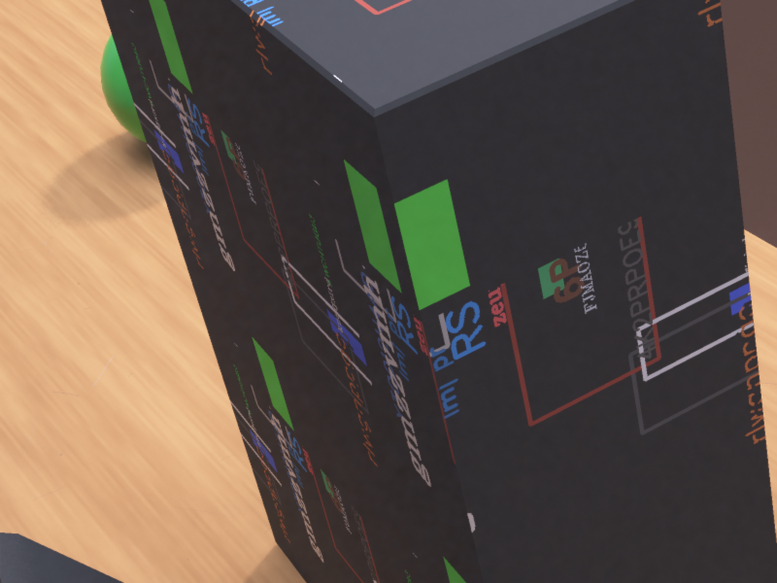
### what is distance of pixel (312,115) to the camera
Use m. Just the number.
0.308

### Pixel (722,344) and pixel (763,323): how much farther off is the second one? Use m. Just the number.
0.212

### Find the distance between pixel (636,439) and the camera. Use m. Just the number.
0.340

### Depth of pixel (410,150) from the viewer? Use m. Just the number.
0.286

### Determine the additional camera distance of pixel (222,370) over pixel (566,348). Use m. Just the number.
0.155

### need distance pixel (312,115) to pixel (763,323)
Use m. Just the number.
0.276

